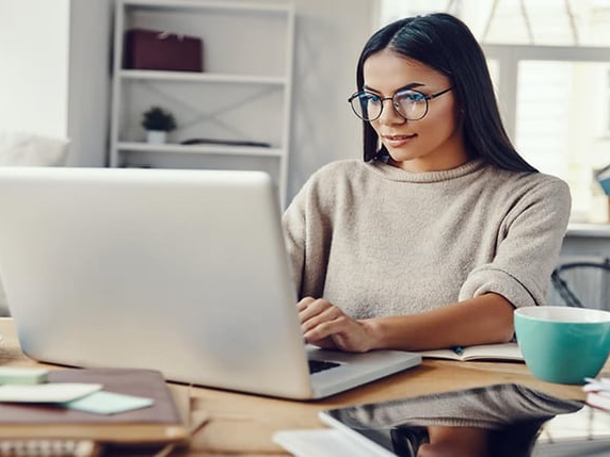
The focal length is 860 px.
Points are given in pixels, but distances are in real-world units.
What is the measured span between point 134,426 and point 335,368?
1.07ft

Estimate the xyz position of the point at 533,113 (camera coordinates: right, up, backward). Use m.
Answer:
(1.15, 0.58, -4.28)

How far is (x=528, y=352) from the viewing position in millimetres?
1002

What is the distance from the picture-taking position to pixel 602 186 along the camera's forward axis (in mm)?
4050

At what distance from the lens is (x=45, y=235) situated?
3.09 ft

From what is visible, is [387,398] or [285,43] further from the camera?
[285,43]

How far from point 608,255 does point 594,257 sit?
84mm

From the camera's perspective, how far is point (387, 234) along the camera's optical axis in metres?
1.55

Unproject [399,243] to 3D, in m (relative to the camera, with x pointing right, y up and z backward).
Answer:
(0.17, -0.03, -1.54)

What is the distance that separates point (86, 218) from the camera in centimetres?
90

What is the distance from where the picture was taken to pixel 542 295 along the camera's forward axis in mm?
1297

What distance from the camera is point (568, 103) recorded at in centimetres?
428

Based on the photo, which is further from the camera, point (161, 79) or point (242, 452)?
point (161, 79)

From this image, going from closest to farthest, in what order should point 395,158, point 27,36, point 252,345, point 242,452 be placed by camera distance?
point 242,452, point 252,345, point 395,158, point 27,36

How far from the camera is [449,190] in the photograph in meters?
1.57

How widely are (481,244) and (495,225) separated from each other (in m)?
0.04

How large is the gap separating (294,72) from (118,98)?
856 millimetres

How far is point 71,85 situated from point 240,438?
125 inches

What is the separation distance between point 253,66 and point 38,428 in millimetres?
3656

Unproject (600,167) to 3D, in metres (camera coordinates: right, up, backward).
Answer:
(1.47, 0.30, -4.24)

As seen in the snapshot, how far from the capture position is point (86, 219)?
35.3 inches

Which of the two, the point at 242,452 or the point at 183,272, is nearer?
the point at 242,452

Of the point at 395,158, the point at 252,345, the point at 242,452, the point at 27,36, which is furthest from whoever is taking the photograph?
the point at 27,36
